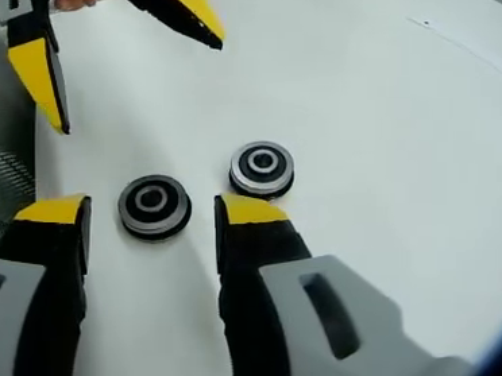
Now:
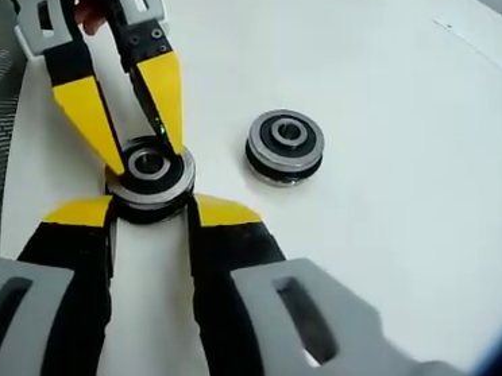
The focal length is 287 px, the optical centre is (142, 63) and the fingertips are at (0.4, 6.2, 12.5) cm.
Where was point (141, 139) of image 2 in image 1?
[142, 179]
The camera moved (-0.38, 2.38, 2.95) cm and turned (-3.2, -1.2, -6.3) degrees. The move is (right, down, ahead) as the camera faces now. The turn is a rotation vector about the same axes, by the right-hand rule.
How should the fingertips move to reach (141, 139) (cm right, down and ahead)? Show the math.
In image 1: (142, 179)
Lens distortion: too large to triangulate
Estimated depth: about 14.0 cm
Right of the camera = (x - centre x) * depth / focal length = (141 - 142) * 14.0 / 287 = 0.0 cm
Down from the camera = (y - centre y) * depth / focal length = (139 - 63) * 14.0 / 287 = 3.7 cm
Offset = (right, down, depth) - fingertips = (0.0, 3.7, 14.0) - (0.4, 6.2, 12.5) = (-0.4, -2.5, 1.5) cm
Between the fingers? no
